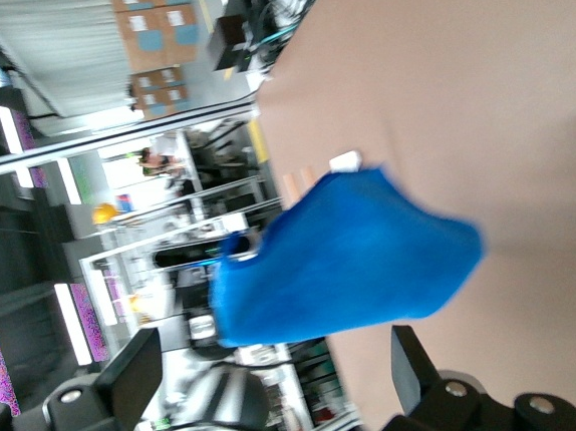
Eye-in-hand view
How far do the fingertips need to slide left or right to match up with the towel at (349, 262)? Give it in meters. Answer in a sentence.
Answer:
Lining my fingers up with the towel at (349, 262) takes a sideways move of 0.042 meters right.
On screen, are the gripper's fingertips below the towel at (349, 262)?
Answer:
Yes.
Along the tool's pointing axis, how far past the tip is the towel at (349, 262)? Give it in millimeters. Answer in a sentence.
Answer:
Counting only the direction the gripper points, the towel at (349, 262) is ahead of the jaw tips by 79 millimeters.
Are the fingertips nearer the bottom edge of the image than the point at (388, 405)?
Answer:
No.
